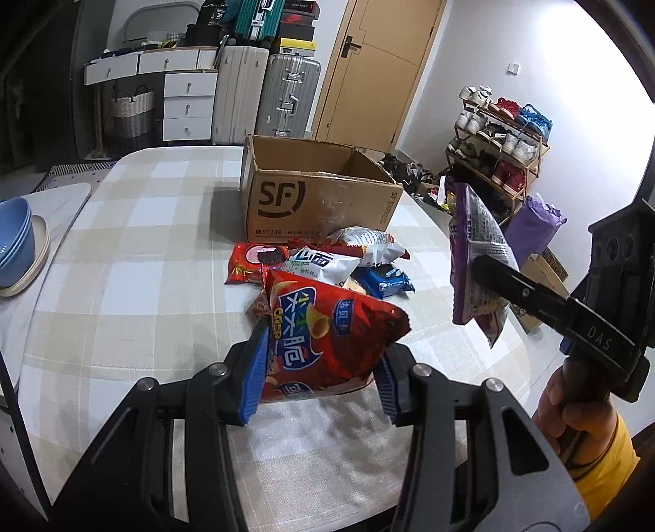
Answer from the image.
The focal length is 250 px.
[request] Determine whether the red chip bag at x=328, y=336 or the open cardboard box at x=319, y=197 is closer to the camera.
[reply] red chip bag
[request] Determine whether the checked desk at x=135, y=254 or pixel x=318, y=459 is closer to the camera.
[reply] pixel x=318, y=459
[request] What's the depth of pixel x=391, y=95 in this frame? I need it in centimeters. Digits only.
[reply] 210.4
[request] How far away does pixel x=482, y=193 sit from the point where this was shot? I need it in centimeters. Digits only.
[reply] 152.4
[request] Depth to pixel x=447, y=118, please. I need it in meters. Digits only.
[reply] 1.860
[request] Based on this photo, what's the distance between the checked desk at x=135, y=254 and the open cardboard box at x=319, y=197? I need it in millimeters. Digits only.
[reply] 233
